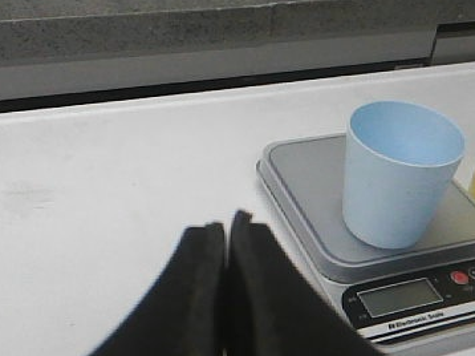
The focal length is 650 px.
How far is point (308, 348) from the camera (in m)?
0.077
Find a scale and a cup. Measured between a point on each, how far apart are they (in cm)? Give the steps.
Scale: pixel (450, 292), depth ≈ 44.5 cm
Cup: pixel (402, 145), depth ≈ 46.5 cm
Difference across the image ≈ 10.3 cm
Depth difference = 46.5 - 44.5 = 2.0 cm
Straight-line distance = √(difference across the image² + depth difference²) = √(10.3² + 2.0²) = 10.5 cm
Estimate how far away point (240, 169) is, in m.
0.580
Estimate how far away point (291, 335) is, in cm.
8.1
